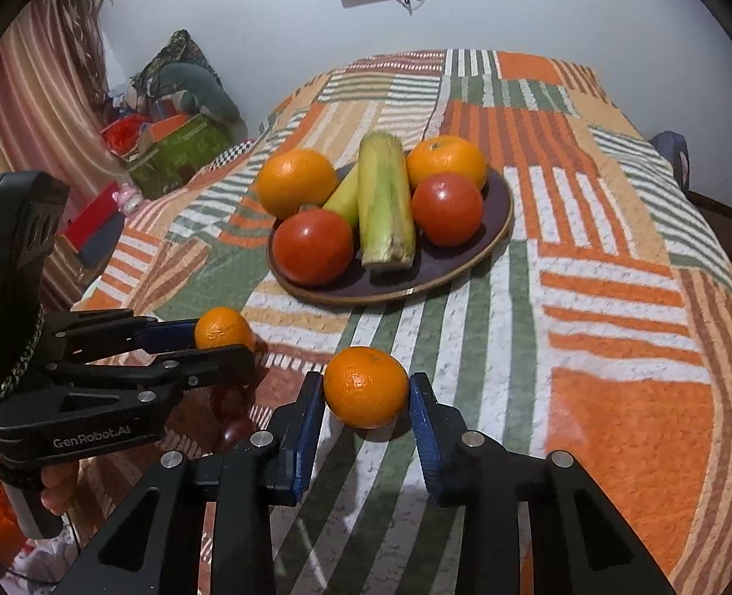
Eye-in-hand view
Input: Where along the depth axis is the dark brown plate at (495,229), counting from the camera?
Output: 171 millimetres.
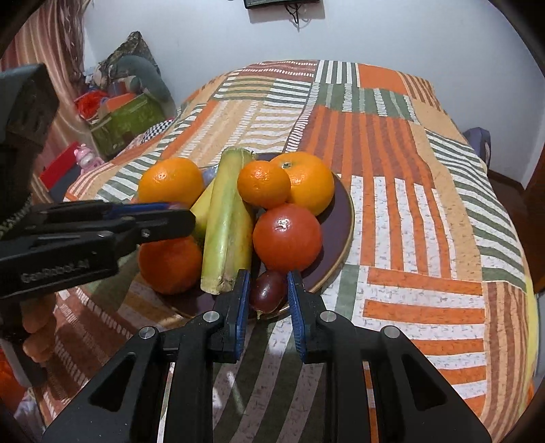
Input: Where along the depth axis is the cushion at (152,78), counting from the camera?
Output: 1032 millimetres.
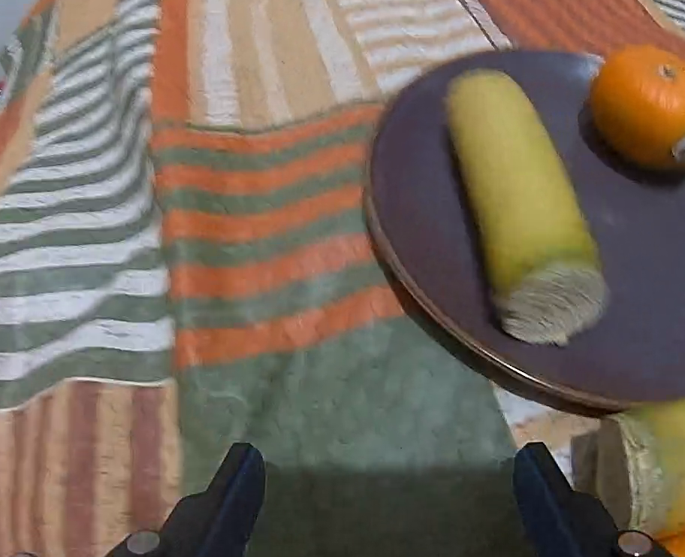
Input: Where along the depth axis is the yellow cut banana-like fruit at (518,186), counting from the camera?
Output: 142 millimetres.
